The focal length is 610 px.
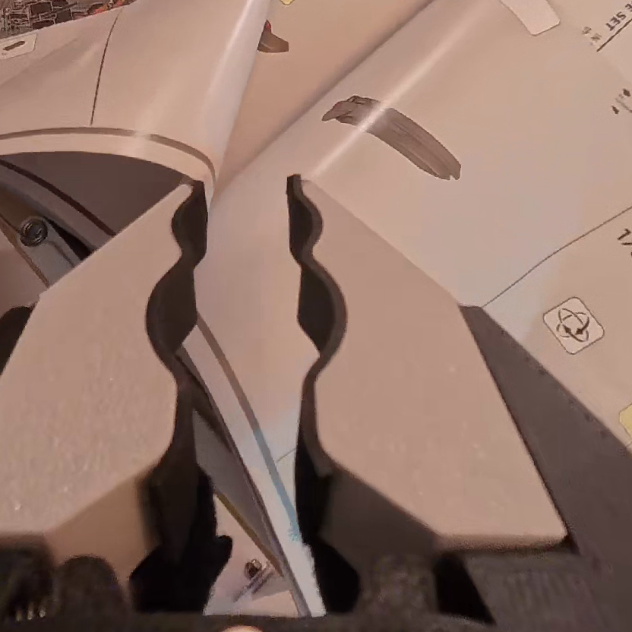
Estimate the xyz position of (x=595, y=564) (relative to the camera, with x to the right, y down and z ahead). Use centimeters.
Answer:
(2.7, 2.4, 6.8)

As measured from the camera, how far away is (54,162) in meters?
0.218

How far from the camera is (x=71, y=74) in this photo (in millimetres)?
169

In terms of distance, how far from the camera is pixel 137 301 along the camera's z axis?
9.1cm

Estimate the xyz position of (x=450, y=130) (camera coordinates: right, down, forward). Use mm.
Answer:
(45, -67, 215)

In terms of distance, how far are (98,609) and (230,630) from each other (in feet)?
0.042

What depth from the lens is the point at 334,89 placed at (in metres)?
0.222

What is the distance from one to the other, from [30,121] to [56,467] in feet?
0.406

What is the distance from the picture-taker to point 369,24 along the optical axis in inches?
9.54

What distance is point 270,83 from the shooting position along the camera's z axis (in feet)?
0.755

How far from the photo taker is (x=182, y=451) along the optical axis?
7.3cm

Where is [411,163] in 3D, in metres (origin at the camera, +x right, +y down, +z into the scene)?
(0.031, -0.053, 0.207)

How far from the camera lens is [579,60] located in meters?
0.240

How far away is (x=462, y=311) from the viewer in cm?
9.7
